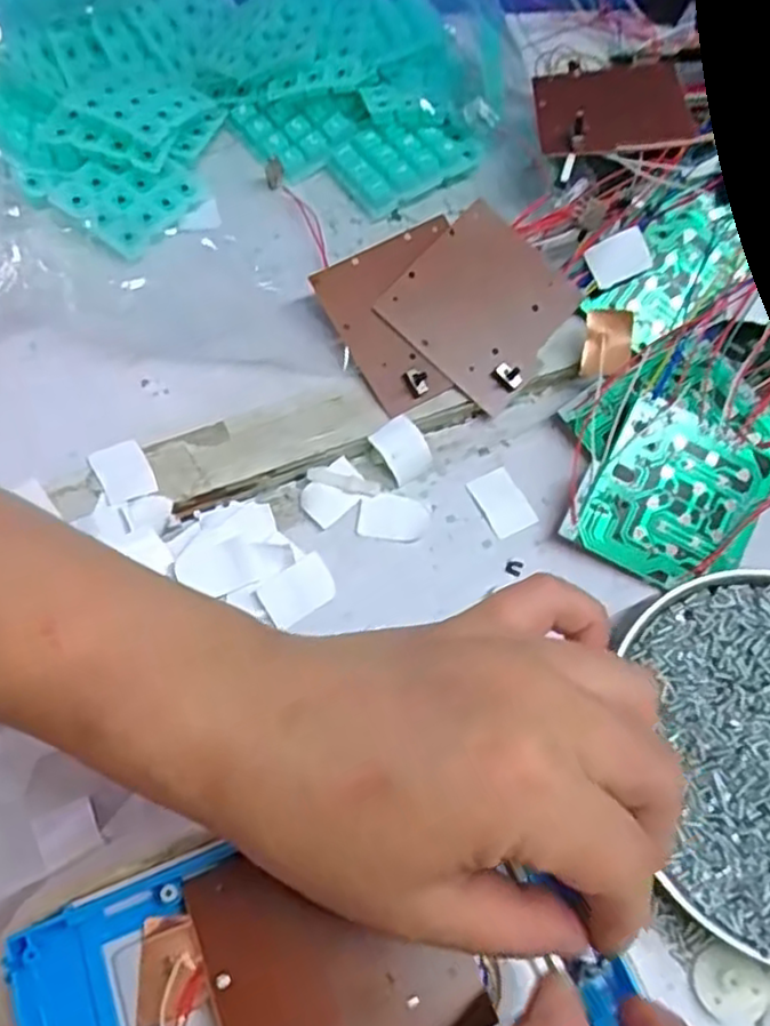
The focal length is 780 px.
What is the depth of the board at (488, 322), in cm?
35.4
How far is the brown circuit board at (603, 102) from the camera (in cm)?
38.4
